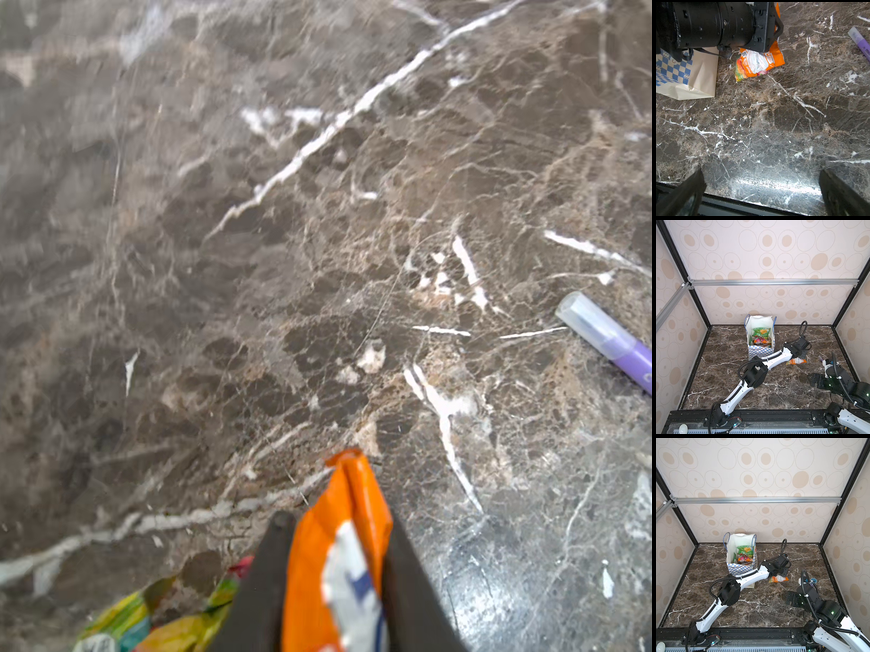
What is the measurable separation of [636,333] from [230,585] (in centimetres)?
23.6

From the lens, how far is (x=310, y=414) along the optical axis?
6.62 inches

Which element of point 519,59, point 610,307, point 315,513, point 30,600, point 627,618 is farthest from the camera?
point 519,59

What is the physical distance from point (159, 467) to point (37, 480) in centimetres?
4.7

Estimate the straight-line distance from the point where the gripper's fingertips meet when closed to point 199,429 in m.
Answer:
0.087

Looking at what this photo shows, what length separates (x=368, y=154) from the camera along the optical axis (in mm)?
202

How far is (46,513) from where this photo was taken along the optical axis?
0.148 metres

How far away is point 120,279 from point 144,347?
0.107 ft

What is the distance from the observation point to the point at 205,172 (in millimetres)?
187

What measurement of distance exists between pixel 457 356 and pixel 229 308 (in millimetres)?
115

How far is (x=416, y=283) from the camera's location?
18.9 centimetres

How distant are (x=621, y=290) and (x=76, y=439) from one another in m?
0.283

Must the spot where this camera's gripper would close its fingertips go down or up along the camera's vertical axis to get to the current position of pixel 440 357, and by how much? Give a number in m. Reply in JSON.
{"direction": "up", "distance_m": 0.035}

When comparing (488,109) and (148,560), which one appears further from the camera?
(488,109)

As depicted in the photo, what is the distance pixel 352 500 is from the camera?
84 mm

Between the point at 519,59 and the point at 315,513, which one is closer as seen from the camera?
the point at 315,513

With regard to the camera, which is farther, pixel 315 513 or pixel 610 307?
pixel 610 307

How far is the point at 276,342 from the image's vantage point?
0.568 ft

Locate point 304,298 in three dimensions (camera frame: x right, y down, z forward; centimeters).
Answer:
(-1.1, -1.3, 17.9)

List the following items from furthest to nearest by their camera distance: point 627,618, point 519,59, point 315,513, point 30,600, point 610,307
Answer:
1. point 519,59
2. point 610,307
3. point 627,618
4. point 30,600
5. point 315,513

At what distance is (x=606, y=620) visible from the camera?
0.540ft

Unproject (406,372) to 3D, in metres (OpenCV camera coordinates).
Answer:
(0.039, 0.022, 0.178)

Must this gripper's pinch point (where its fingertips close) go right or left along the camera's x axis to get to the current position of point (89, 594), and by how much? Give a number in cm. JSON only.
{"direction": "left", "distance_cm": 9.4}

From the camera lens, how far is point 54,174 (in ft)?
0.582

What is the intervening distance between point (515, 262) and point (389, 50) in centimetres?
14.2

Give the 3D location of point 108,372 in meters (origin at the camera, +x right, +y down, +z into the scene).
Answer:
(-0.095, 0.019, 0.161)

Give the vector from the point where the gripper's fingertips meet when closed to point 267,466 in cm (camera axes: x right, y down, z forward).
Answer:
(-2.8, 0.8, 6.6)
